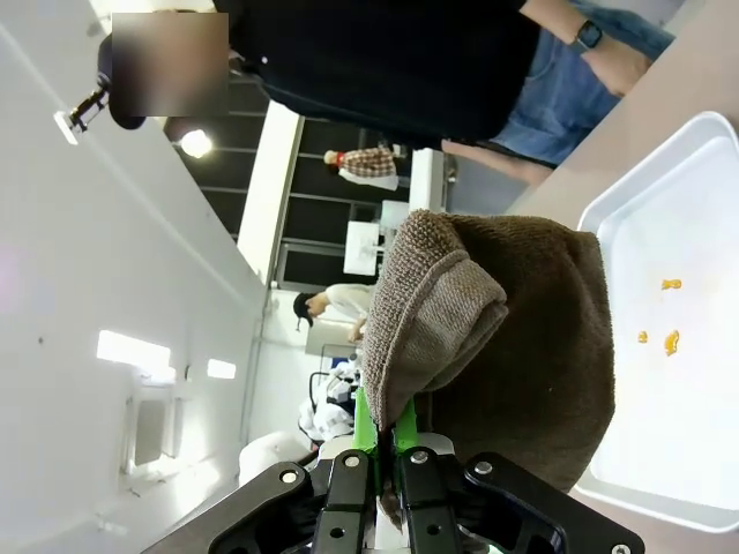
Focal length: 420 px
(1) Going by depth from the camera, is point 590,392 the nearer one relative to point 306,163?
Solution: yes
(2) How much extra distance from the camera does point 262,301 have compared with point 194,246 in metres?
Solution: 2.7
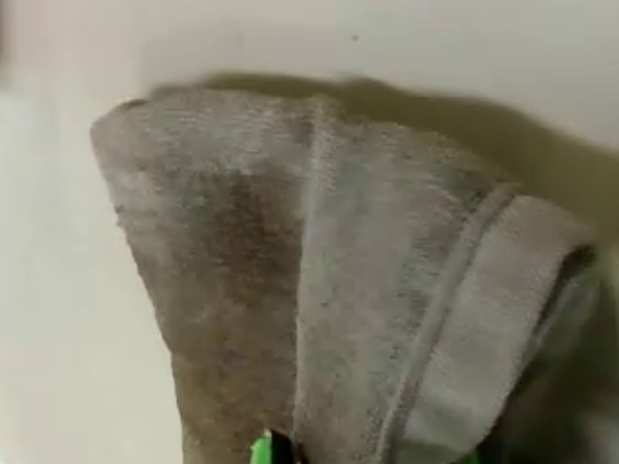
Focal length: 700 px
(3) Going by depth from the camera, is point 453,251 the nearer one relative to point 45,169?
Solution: yes
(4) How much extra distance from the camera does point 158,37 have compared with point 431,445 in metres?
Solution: 0.1
